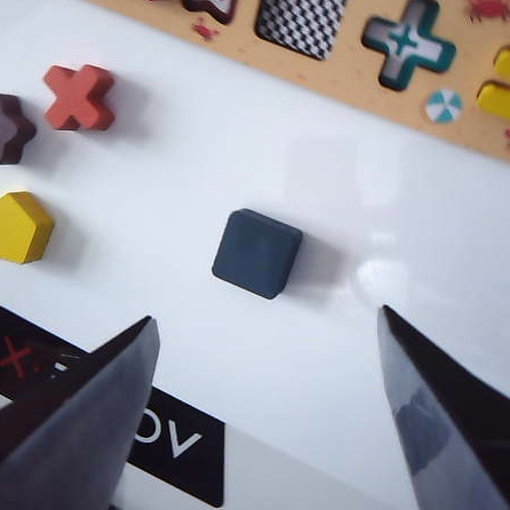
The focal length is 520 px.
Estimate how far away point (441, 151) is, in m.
0.21
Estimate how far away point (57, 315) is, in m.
0.27
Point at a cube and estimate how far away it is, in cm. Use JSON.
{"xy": [257, 253], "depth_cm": 22.4}
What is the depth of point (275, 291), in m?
0.23
